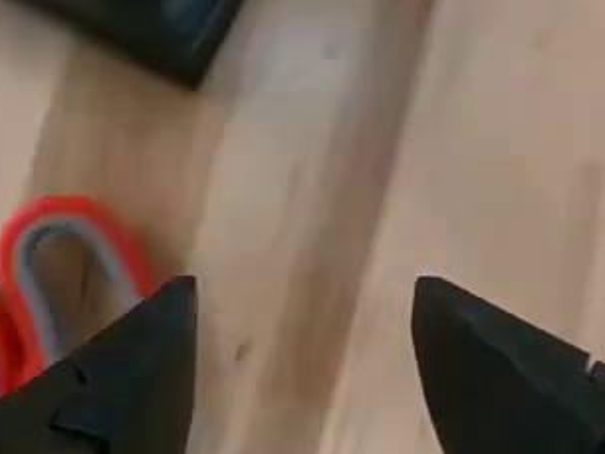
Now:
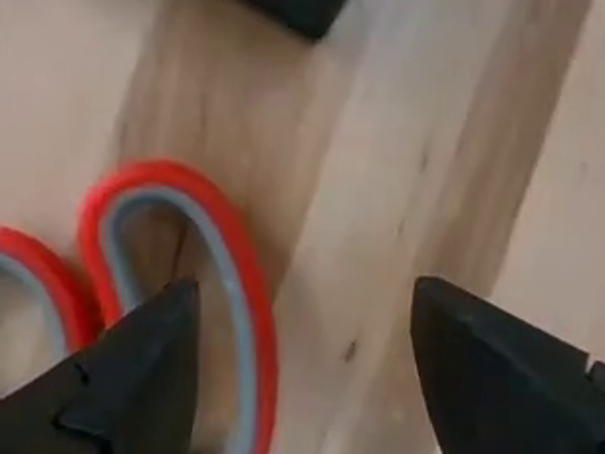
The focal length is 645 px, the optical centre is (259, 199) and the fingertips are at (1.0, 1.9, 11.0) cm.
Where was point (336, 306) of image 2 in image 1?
[225, 312]
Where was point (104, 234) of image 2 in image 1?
[19, 261]
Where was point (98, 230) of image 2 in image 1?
[14, 257]
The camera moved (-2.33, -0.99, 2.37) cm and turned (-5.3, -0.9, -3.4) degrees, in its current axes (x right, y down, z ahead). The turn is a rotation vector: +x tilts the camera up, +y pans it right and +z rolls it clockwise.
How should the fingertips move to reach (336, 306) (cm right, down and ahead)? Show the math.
In image 1: (225, 312)
Lens distortion: small
Without the rotation = (225, 312) rotated by (5.3, 0.9, 3.4) degrees = (231, 249)
Disparity in x = 231 - 336 = -105 px
Pixels from centre = 231 - 259 = -28 px
Depth = (focal length * move right - pixels from centre * move ahead) / disparity = (645 * (-2.33) - (-28) * 2.37) / (-105) = (-1502.85 - (-66.36)) / (-105) = -1436.49 / (-105) = 13.7 cm
Right of the camera = (x - centre x) * depth / focal length = (336 - 259) * 13.7 / 645 = 1.6 cm
Down from the camera = (y - centre y) * depth / focal length = (306 - 199) * 13.7 / 645 = 2.3 cm
From the fingertips = (right, down, depth) - fingertips = (1.6, 2.3, 13.7) - (1.0, 1.9, 11.0) = (0.6, 0.4, 2.7) cm
If I closed now, would that point be between the fingertips? no
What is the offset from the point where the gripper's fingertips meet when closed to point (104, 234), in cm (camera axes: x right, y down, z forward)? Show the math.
In image 1: (19, 261)
Lens distortion: small
Without the rotation = (19, 261) rotated by (5.3, 0.9, 3.4) degrees = (30, 187)
Disparity in x = 30 - 104 = -74 px
Pixels from centre = 30 - 259 = -229 px
Depth = (focal length * move right - pixels from centre * move ahead) / disparity = (645 * (-2.33) - (-229) * 2.37) / (-74) = (-1502.85 - (-542.73)) / (-74) = -960.12 / (-74) = 13.0 cm
Right of the camera = (x - centre x) * depth / focal length = (104 - 259) * 13.0 / 645 = -3.1 cm
Down from the camera = (y - centre y) * depth / focal length = (234 - 199) * 13.0 / 645 = 0.7 cm
From the fingertips = (right, down, depth) - fingertips = (-3.1, 0.7, 13.0) - (1.0, 1.9, 11.0) = (-4.1, -1.2, 2.0) cm
If I closed now, would that point be between the fingertips? no
